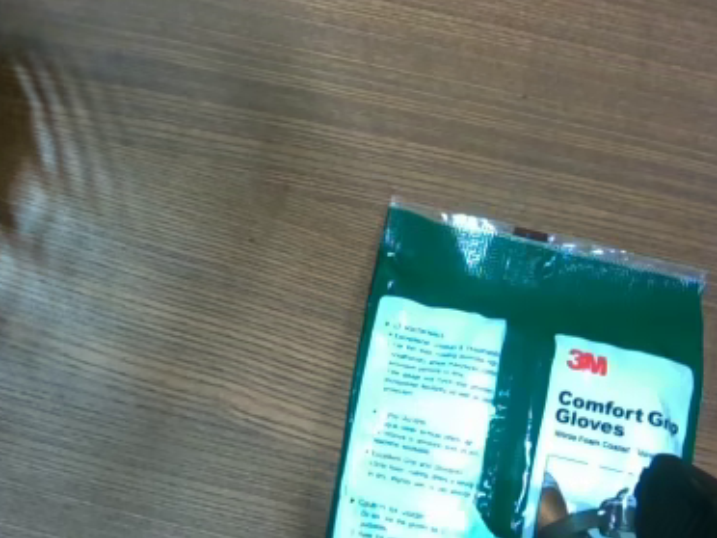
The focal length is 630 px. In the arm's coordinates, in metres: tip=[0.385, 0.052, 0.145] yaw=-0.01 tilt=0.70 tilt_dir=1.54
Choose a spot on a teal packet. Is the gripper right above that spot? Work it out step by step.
Teal packet: at (527, 394)
Going straight down, the gripper lands at: (301, 455)
Offset right in the image: about 0.088 m
Offset up in the image: about 0.024 m
Image right, in the arm's axes = (cos(yaw), sin(yaw)) = (cos(-0.01), sin(-0.01)) = (1.000, -0.010)
Image up, in the arm's axes = (-sin(yaw), cos(yaw)) = (0.010, 1.000)
Move = offset right * image right + offset up * image up = 0.088 * (1.000, -0.010) + 0.024 * (0.010, 1.000) = (0.088, 0.023) m
Target = tip + move = (0.385, 0.052) + (0.088, 0.023) = (0.473, 0.075) m
Distance to move = sqrt(0.088^2 + 0.023^2) = 0.091 m
Lined up (within 0.02 m)? 0.091 >= 0.02, so no
